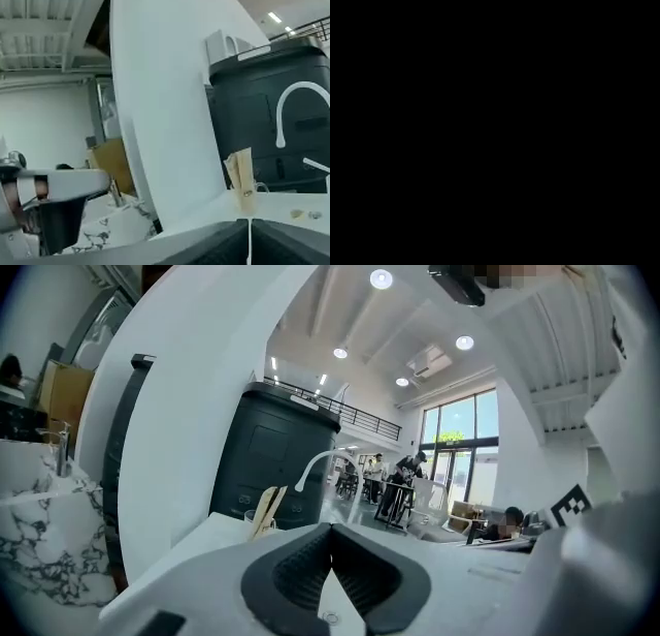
> Need to know if the dark cabinet at pixel <264, 122> is further from the camera than the cup at pixel <244, 199>. Write 1 for yes and 0 for no.
1
> What's the depth of the surface at <179, 180> in this frame (inches)? Use a full sentence.
Judging by eye, the surface at <179, 180> is 26 in from the camera.
> Work out which of the surface at <310, 21> and the surface at <159, 139> is closer to the camera. Use a full sentence.
Between the surface at <310, 21> and the surface at <159, 139>, the one more in the foreground is the surface at <159, 139>.
